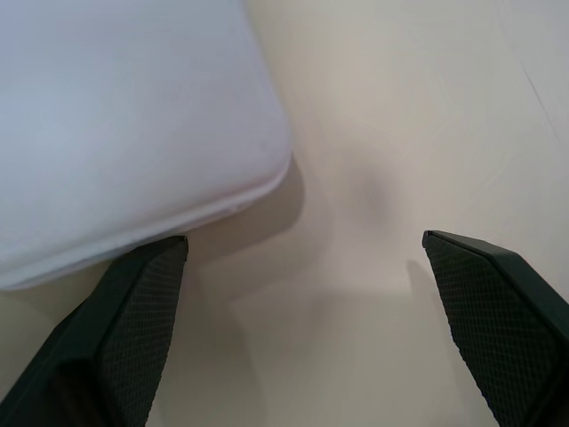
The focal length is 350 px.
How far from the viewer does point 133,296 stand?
65 mm

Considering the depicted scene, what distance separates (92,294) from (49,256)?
0.01 m

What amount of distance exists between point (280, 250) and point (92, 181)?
2.17 inches

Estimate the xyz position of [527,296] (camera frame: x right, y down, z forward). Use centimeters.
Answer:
(4.5, 1.5, 6.2)

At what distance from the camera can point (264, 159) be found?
9.4 centimetres

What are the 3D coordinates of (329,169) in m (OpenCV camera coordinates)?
(0.017, -0.015, 0.116)

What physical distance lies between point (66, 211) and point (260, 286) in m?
0.05

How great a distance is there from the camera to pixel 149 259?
73 mm

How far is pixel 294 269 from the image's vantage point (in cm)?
10.7

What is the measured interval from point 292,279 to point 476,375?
0.171 feet

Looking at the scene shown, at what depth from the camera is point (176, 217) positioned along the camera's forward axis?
8.1 centimetres

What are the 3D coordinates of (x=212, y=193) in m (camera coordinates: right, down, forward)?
(-0.016, -0.005, 0.085)

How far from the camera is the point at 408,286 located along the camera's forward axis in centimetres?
11.8

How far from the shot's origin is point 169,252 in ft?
0.25

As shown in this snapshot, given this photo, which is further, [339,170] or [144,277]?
[339,170]

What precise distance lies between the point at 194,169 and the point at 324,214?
5.0 cm

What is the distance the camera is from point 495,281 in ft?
0.22

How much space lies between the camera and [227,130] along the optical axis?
0.280 ft

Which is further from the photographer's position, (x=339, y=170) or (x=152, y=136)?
(x=339, y=170)

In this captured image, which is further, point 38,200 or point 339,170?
point 339,170

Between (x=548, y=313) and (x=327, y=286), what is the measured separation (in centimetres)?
6.0
